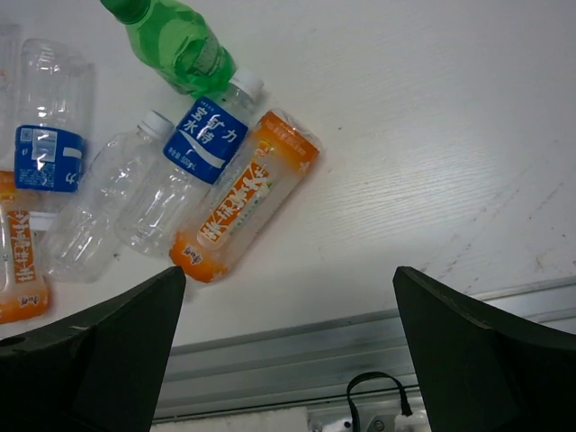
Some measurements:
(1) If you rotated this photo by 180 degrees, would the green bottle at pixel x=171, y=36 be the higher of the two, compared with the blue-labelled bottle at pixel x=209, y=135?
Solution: no
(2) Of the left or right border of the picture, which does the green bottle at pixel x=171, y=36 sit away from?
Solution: right
